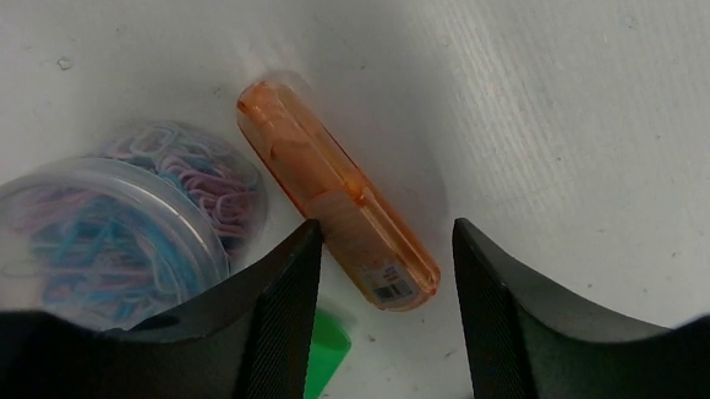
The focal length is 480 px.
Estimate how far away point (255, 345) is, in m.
0.076
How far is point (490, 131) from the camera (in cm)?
15.1
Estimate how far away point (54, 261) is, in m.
0.114
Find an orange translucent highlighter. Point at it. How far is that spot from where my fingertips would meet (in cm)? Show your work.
Where the fingertips would meet: at (387, 216), depth ≈ 14.9 cm
Orange translucent highlighter: at (334, 212), depth ≈ 14.3 cm
Ahead = object depth − fingertip depth = 14.3 − 14.9 = -0.6 cm
Right of the fingertips ≈ -1.5 cm
Down from the fingertips ≈ -0.2 cm
Total distance = √(ahead² + right² + down²) = √((-0.6)² + (-1.5)² + (-0.2)²) = 1.6 cm
